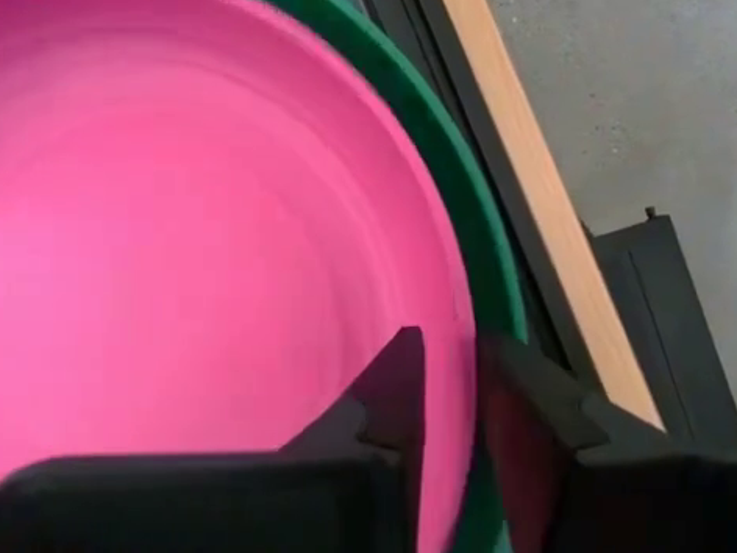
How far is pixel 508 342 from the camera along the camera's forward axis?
9.4 centimetres

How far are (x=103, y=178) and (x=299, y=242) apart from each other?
0.061 metres

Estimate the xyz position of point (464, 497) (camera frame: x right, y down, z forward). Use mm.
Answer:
(22, 49, 112)

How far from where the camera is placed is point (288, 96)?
0.134m

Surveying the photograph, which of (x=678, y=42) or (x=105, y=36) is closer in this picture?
(x=105, y=36)

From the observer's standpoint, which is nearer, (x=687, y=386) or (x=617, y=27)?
(x=687, y=386)

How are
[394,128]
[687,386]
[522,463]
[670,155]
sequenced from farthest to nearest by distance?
1. [670,155]
2. [687,386]
3. [394,128]
4. [522,463]

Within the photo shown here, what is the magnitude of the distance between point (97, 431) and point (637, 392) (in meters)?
0.151

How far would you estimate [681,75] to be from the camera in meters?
0.928

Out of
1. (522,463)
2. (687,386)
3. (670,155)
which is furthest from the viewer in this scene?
(670,155)

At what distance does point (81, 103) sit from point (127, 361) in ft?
0.242

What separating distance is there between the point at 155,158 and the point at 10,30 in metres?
0.050

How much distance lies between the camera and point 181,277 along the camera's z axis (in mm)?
142

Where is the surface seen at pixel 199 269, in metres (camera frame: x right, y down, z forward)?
(-0.046, -0.002, 0.141)

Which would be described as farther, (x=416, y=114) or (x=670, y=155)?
(x=670, y=155)

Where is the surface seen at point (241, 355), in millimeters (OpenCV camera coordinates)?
(-33, 21, 137)

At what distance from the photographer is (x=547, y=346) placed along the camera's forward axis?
0.138 meters

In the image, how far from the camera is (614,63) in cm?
93.5

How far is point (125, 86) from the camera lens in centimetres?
14.5

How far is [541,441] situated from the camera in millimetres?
70

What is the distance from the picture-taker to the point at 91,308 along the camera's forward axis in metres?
0.146

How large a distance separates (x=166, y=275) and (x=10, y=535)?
11.0cm

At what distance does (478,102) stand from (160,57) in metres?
0.089
